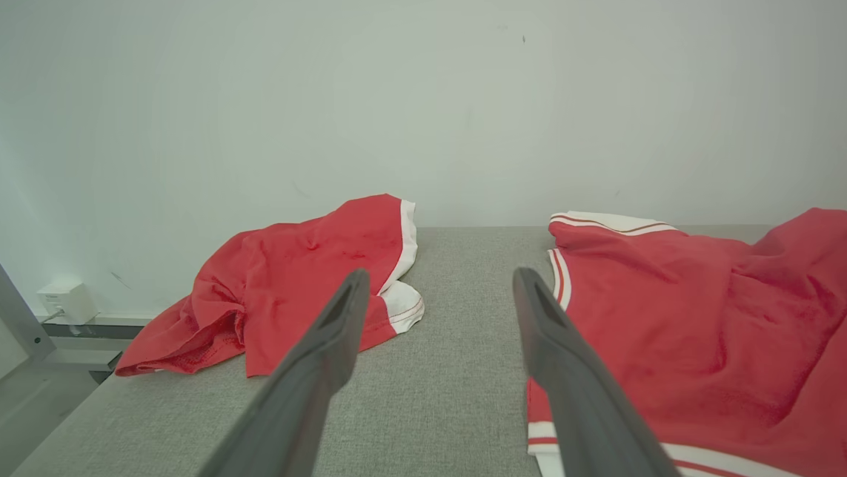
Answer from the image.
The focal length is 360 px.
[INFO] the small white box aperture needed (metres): 0.094
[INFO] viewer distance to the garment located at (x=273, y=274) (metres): 0.368
